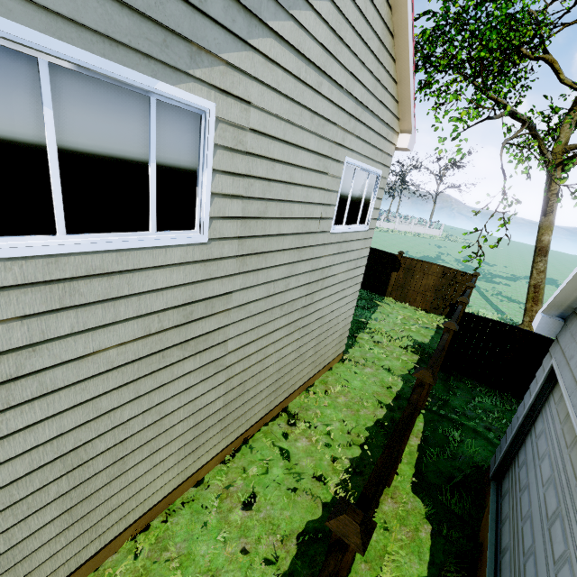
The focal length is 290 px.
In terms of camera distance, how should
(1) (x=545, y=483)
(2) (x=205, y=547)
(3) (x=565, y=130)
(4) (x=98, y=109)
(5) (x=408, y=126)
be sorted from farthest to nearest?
(3) (x=565, y=130) → (5) (x=408, y=126) → (2) (x=205, y=547) → (1) (x=545, y=483) → (4) (x=98, y=109)

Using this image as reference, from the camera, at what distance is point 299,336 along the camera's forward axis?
6.08m

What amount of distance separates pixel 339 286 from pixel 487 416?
5.24 meters

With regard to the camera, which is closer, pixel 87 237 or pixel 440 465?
pixel 87 237

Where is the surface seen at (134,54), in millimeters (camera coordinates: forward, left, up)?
(2215, 1180, 1796)

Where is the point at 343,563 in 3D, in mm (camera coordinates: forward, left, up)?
(2354, -452, -2247)

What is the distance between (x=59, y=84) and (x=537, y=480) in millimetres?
6379

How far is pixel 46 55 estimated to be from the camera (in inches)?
73.0

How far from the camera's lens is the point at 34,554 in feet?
9.40

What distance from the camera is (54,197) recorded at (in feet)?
6.95

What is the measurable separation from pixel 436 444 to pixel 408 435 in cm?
218

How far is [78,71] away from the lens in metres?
2.01

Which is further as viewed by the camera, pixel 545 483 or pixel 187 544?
pixel 187 544

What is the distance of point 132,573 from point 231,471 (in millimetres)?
1768

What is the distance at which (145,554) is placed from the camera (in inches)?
144

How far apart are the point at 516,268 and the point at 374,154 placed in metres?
37.7

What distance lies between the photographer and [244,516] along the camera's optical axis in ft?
14.5

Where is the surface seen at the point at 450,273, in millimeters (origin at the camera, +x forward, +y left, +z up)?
(13578, -7616, 700)

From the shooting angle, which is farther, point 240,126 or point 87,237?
point 240,126

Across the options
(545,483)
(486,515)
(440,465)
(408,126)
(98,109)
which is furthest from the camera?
(408,126)

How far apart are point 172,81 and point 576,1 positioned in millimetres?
18737

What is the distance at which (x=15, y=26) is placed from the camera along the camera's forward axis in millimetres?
1695

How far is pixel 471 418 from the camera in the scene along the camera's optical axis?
734cm
